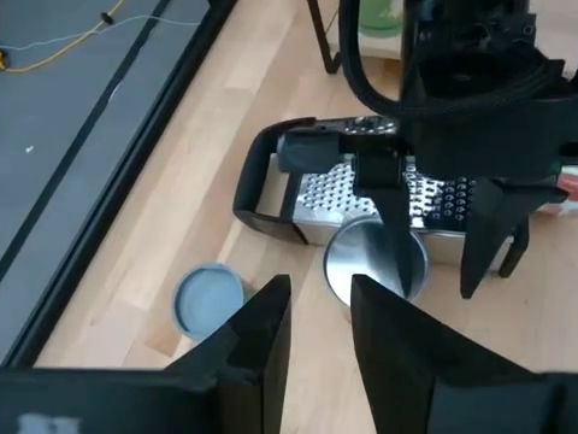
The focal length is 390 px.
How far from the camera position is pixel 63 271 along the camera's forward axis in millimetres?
414

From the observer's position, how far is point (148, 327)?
1.246 ft

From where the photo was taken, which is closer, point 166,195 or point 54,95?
point 166,195

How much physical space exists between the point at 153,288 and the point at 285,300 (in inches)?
13.51

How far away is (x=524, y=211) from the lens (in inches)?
7.73

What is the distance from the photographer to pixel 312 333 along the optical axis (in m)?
0.34

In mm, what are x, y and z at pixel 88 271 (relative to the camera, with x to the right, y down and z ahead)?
(-222, 61, 425)

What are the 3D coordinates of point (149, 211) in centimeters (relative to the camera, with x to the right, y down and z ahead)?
(-15.8, -0.6, 44.0)

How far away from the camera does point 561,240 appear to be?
1.051 ft

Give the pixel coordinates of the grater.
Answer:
(365,204)

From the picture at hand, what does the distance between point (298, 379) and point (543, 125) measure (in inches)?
10.46

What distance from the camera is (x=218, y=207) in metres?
0.42

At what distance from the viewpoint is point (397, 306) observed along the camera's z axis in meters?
0.08

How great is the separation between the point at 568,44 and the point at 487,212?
0.813 ft

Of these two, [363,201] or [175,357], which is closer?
[363,201]

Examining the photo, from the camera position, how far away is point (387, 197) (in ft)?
0.68

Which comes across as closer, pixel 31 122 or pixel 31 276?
pixel 31 276

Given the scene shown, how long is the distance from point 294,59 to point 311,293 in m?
0.29
